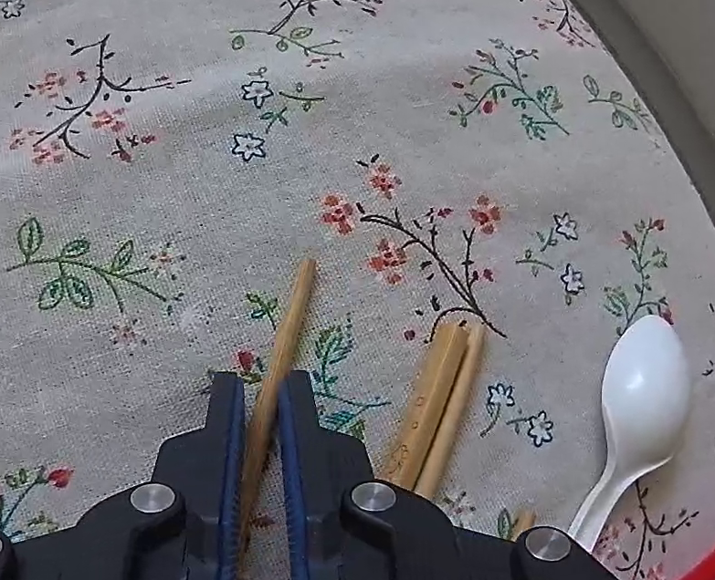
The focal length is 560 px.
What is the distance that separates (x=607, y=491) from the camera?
5.66 inches

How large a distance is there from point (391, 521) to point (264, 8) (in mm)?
166

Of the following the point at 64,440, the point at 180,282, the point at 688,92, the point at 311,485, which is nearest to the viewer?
the point at 311,485

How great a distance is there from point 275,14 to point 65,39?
7.2cm

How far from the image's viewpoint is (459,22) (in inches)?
7.70

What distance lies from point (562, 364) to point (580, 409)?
0.048 ft

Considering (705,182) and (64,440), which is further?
(705,182)

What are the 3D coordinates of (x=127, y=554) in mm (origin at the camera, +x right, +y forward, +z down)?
(-30, 66, 37)

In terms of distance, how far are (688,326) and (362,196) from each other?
0.126 meters

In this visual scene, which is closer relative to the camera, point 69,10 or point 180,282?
point 180,282

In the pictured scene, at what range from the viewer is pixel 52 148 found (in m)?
0.134

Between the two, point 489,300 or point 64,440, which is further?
point 489,300

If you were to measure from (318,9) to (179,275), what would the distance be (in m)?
0.110

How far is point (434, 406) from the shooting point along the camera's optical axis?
0.445 feet

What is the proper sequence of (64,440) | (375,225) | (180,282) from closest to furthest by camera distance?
1. (64,440)
2. (180,282)
3. (375,225)

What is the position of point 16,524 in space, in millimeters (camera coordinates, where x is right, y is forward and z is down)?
(-74, 103, 56)

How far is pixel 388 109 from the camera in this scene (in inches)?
6.62

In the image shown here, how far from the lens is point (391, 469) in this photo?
0.419ft

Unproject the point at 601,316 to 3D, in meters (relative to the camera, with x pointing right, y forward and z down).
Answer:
(0.077, 0.166, 0.009)

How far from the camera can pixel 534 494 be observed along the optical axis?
0.141 meters

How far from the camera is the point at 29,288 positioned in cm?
12.2

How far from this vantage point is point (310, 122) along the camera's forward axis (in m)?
0.159

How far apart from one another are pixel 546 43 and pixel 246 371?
0.174m
